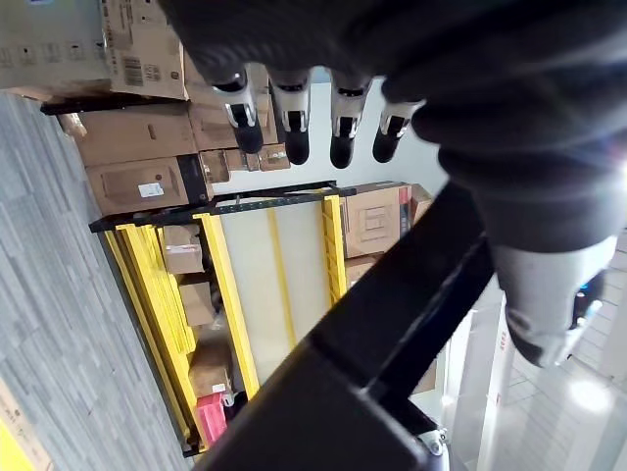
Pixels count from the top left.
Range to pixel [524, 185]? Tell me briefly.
The estimated depth of pixel [524, 185] from the camera is 0.07 m.
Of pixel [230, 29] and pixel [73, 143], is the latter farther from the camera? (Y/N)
Y
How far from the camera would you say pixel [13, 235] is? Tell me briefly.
Pixel [13, 235] sits 0.91 m from the camera.
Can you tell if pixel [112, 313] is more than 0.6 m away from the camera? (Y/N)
Y
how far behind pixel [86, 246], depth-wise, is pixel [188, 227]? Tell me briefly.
The depth of pixel [188, 227] exceeds that of pixel [86, 246] by 0.22 m.
